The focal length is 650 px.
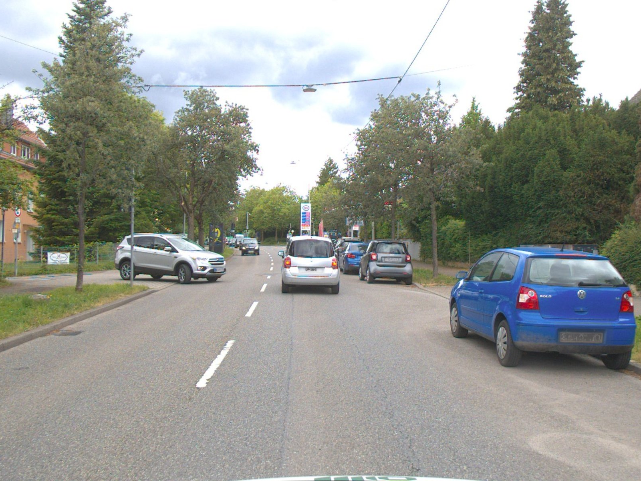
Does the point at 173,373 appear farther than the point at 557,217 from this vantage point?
No

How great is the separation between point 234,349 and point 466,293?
12.3ft

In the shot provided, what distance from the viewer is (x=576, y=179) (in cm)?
2224

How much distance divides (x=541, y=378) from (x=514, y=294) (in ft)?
3.73

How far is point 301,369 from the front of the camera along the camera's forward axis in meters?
7.47

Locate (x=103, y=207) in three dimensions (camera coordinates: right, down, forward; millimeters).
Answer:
(-12615, -1855, 37882)

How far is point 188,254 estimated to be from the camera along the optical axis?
23.3 m

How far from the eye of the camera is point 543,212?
23.1 meters

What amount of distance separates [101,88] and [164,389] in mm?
12176

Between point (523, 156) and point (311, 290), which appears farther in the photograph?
point (523, 156)

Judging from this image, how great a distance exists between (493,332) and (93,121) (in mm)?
13052

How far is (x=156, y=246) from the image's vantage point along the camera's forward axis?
953 inches

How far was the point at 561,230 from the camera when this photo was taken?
2263 centimetres

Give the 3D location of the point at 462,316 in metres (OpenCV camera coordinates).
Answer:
(2.29, 1.15, 10.37)

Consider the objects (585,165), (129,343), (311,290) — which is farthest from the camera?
(585,165)

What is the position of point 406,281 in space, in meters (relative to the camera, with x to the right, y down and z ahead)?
(3.27, 1.48, 24.60)

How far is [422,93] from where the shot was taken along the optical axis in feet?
83.9

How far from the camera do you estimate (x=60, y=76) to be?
17.0 meters

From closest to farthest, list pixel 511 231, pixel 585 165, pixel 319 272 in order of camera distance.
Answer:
1. pixel 319 272
2. pixel 585 165
3. pixel 511 231

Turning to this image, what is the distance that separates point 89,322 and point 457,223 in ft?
76.5

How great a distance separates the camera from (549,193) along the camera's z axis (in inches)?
895

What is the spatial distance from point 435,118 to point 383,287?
757 cm

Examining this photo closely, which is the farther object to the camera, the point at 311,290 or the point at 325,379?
the point at 311,290
